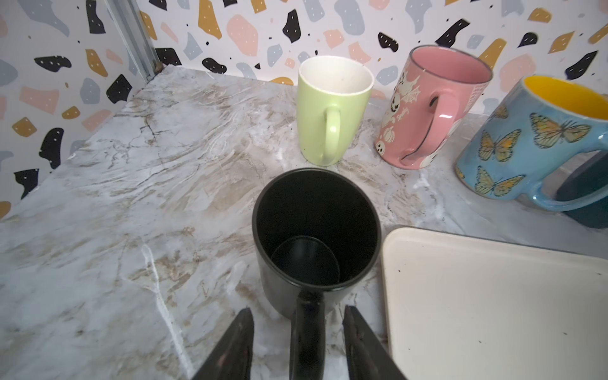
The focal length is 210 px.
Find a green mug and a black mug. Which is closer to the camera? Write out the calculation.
Green mug: pixel (334, 79), depth ~ 26.2 cm
Black mug: pixel (315, 223), depth ~ 20.1 cm
Compare the depths: 20.1 < 26.2
Closer: black mug
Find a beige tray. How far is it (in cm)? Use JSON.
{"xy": [497, 310], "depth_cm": 20.0}
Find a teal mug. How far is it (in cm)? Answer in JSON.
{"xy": [547, 123], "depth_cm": 20.4}
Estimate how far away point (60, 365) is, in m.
0.158
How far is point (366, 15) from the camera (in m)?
0.353
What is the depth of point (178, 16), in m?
0.384
